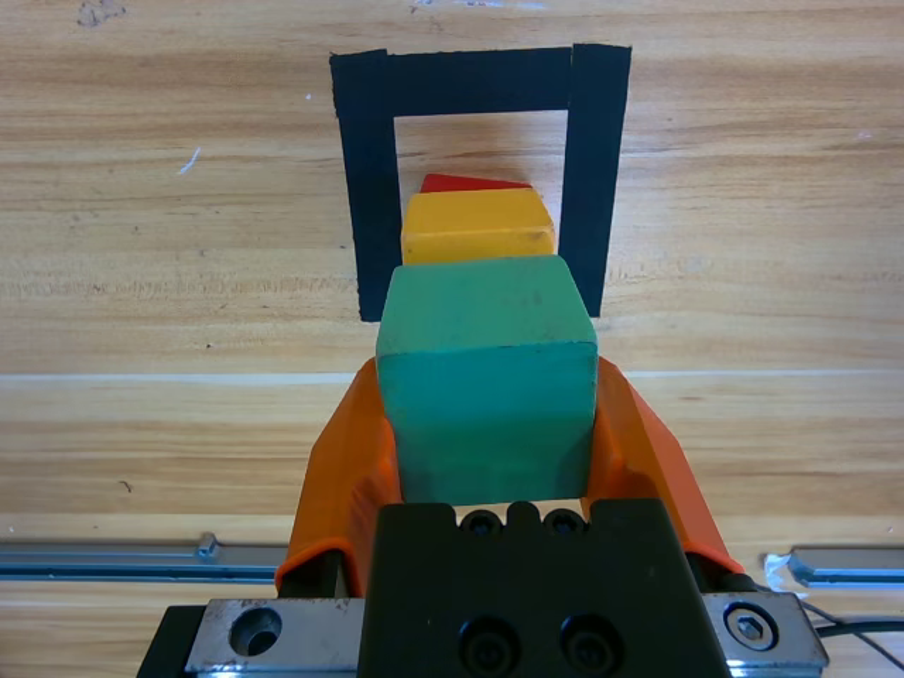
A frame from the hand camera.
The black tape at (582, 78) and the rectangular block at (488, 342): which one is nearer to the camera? The rectangular block sits closer.
